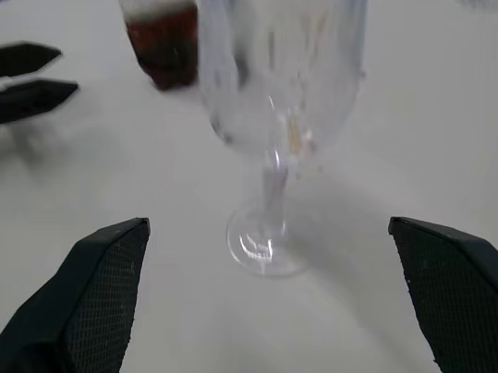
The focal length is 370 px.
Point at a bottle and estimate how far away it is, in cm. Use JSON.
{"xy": [157, 1], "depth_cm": 33.0}
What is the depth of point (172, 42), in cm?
34.9
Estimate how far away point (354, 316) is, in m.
0.213
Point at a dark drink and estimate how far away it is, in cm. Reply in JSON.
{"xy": [163, 38], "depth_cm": 34.5}
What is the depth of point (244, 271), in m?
0.241
